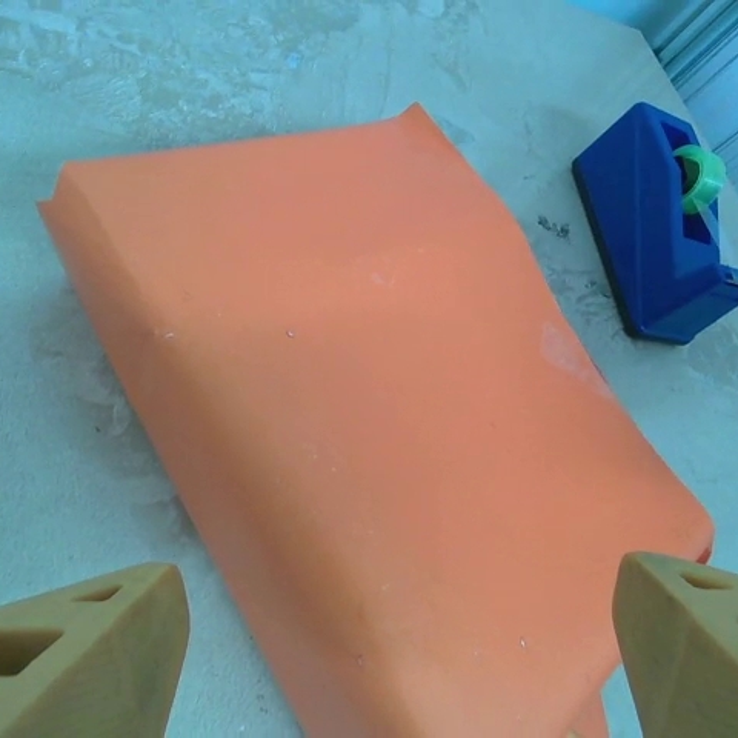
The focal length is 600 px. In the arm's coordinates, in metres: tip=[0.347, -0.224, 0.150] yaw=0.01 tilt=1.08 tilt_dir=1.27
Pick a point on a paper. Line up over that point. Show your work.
Paper: at (383, 417)
Where the gripper would land: (188, 655)
Error right in the image ≈ 0.028 m
Error up in the image ≈ 0.060 m
Image right, in the arm's axes = (cos(yaw), sin(yaw)) = (cos(0.01), sin(0.01)) = (1.000, 0.010)
Image up, in the arm's axes = (-sin(yaw), cos(yaw)) = (-0.010, 1.000)
Move = error right × image right + error up × image up = 0.028 × (1.000, 0.010) + 0.060 × (-0.010, 1.000) = (0.027, 0.060) m
Target = tip + move = (0.347, -0.224) + (0.027, 0.060) = (0.374, -0.164) m
Length of the move = √(0.027² + 0.060²) = 0.066 m
Lined up before the move (within 0.02 m)? 0.066 ≥ 0.02, so no
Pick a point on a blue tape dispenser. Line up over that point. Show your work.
Blue tape dispenser: at (658, 223)
Where the gripper would land: (188, 655)
Error right in the image ≈ 0.238 m
Error up in the image ≈ 0.258 m
Image right, in the arm's axes = (cos(yaw), sin(yaw)) = (cos(0.01), sin(0.01)) = (1.000, 0.010)
Image up, in the arm's axes = (-sin(yaw), cos(yaw)) = (-0.010, 1.000)
Move = error right × image right + error up × image up = 0.238 × (1.000, 0.010) + 0.258 × (-0.010, 1.000) = (0.235, 0.260) m
Target = tip + move = (0.347, -0.224) + (0.235, 0.260) = (0.582, 0.036) m
Length of the move = √(0.235² + 0.260²) = 0.350 m
Lined up before the move (within 0.02 m)? 0.350 ≥ 0.02, so no
